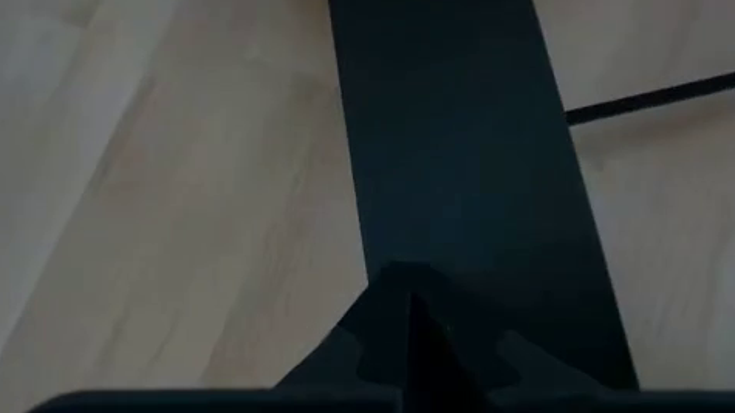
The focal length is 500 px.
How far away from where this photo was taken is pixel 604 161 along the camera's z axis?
157mm

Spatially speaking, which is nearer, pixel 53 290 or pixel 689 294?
pixel 689 294

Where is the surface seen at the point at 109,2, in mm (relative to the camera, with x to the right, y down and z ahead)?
(-123, -97, 233)

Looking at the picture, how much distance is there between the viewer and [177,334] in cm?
17.8

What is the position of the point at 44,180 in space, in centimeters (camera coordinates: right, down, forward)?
(-14.1, -1.1, 21.3)

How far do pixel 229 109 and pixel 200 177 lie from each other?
3.0 cm

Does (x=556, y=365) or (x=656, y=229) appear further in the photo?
(x=656, y=229)

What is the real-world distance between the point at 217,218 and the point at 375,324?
0.412 ft

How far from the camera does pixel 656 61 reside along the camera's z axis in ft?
0.53

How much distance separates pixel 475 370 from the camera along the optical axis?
6.3cm

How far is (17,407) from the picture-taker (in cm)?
18.7

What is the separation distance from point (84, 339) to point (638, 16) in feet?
0.75

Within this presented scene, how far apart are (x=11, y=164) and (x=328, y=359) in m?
0.22

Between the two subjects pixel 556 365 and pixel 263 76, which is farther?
pixel 263 76

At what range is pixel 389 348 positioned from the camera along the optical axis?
0.07m

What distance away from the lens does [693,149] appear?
0.495ft

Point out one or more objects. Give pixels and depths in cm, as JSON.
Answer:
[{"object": "thin black ziptie", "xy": [706, 85], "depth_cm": 15.4}]

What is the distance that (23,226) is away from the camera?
209 mm
